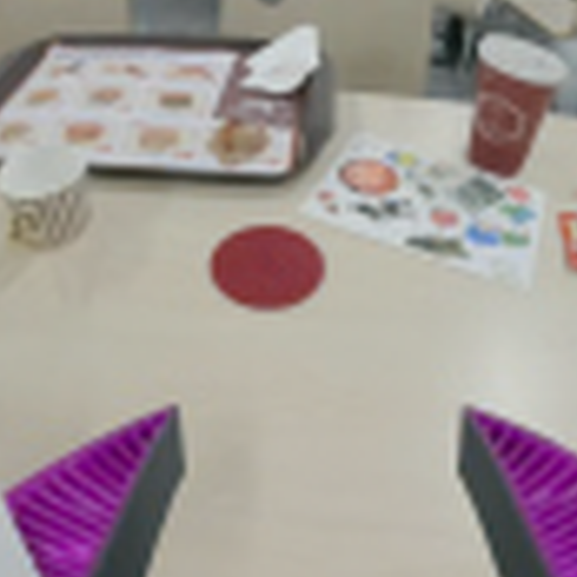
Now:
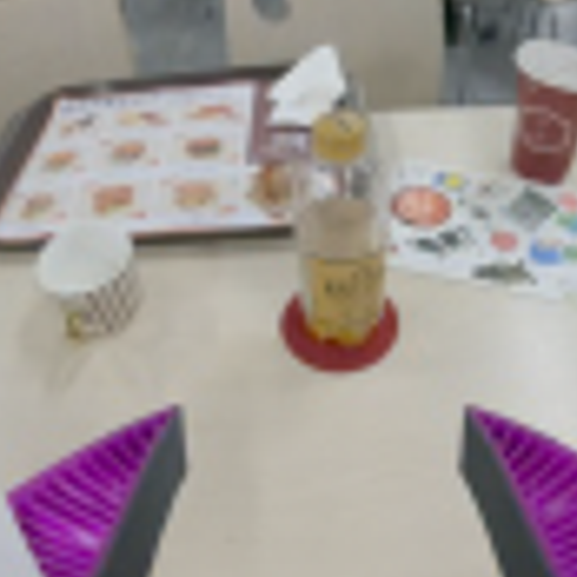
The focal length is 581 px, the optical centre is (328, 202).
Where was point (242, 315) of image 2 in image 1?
[177, 243]
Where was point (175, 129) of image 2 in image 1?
[153, 82]
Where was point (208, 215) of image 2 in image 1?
[167, 157]
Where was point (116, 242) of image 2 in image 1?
[74, 165]
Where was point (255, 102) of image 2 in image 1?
[232, 68]
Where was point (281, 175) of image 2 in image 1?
[242, 132]
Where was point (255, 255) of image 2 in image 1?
[201, 195]
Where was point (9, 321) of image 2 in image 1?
out of view
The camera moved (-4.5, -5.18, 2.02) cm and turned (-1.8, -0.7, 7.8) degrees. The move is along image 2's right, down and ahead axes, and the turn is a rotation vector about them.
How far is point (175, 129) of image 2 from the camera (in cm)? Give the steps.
Match in image 1: (153, 82)
Lens distortion: too large to triangulate
Estimated depth ≈ 63.5 cm
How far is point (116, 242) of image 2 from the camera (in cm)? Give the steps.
Match in image 1: (74, 165)
Lens distortion: too large to triangulate
Estimated depth ≈ 43.3 cm
